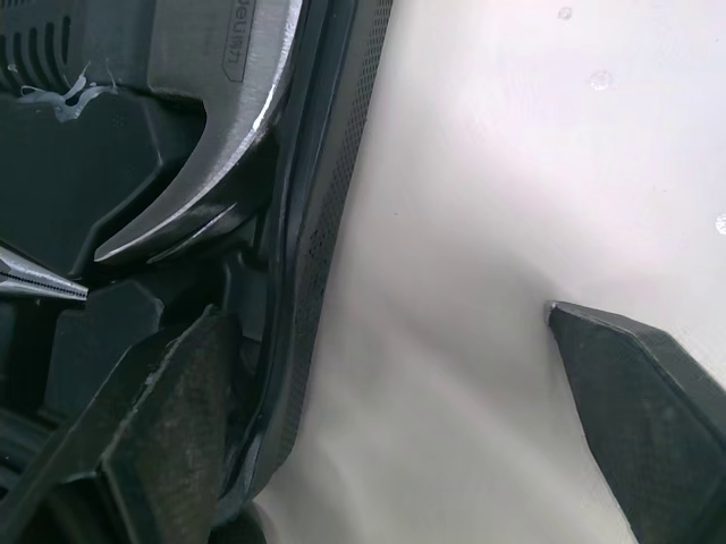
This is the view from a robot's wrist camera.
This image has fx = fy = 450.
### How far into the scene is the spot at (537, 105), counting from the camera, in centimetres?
9.6

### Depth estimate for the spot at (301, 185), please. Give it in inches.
3.5

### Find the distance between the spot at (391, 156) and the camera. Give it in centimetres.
10.5

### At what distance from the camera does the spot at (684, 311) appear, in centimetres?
8.7

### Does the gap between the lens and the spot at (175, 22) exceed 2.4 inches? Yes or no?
Yes.

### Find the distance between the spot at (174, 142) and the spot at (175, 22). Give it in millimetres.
26

